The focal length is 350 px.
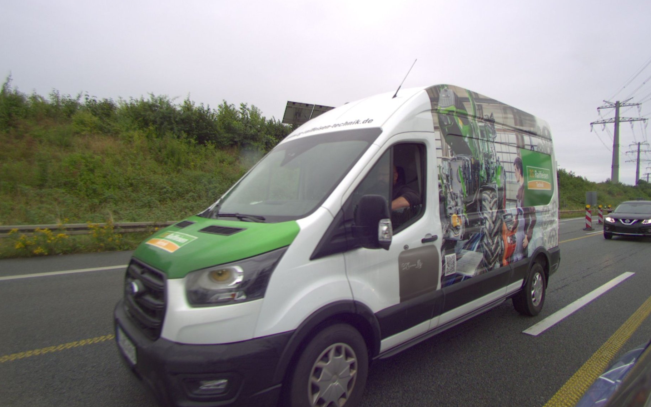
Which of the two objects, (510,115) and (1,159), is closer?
(510,115)

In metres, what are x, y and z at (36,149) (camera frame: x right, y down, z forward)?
(-12.36, -2.21, 15.20)

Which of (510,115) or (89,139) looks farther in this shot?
(89,139)

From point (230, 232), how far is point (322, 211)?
2.15 feet

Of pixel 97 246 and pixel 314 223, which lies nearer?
pixel 314 223

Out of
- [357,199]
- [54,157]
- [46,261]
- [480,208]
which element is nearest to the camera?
[357,199]

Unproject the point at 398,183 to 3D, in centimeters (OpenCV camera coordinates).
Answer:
(69, -18, 333)

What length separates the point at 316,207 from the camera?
2570 mm

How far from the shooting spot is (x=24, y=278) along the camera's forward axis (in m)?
6.56

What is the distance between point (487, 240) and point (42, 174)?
1685cm

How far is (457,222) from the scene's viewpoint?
3.25 meters

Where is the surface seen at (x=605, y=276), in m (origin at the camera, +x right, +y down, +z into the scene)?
(5.74, 1.44, 7.27)

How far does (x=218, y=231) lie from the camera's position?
257 centimetres

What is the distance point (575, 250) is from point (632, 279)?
14.9 feet

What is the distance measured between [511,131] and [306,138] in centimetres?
253

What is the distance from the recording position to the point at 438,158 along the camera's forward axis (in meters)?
3.21

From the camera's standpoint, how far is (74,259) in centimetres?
858

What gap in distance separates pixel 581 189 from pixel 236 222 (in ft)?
244

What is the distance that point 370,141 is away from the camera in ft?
9.68

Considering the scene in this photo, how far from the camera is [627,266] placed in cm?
837

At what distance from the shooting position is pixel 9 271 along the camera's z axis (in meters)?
7.25

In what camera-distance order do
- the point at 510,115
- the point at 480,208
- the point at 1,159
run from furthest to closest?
1. the point at 1,159
2. the point at 510,115
3. the point at 480,208

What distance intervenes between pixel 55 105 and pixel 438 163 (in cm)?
2136
